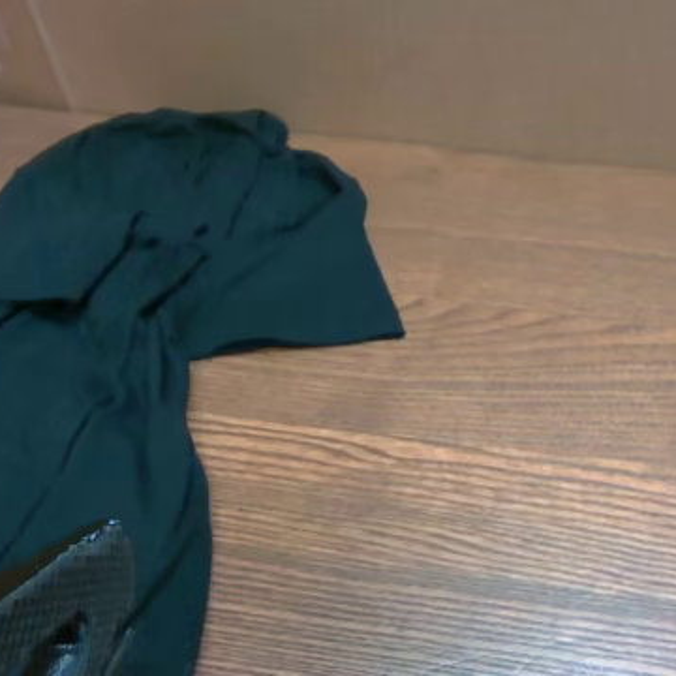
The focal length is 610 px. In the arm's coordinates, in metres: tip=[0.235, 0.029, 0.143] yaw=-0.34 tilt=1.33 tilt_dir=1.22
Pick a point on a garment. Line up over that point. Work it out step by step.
Garment: pixel (166, 250)
Where the gripper would land: below the picture
Offset right in the picture ~ -0.162 m
Offset up in the picture ~ 0.289 m
Picture right, in the arm's axes = (cos(yaw), sin(yaw)) = (cos(-0.34), sin(-0.34)) = (0.943, -0.333)
Picture up, in the arm's axes = (-sin(yaw), cos(yaw)) = (0.333, 0.943)
Move = offset right * picture right + offset up * picture up = -0.162 * (0.943, -0.333) + 0.289 * (0.333, 0.943) = (-0.057, 0.326) m
Goal = tip + move = (0.235, 0.029) + (-0.057, 0.326) = (0.178, 0.355) m
Distance to move = sqrt((-0.057)**2 + 0.326**2) = 0.331 m
Lined up before moving (within 0.02 m)? 0.331 >= 0.02, so no
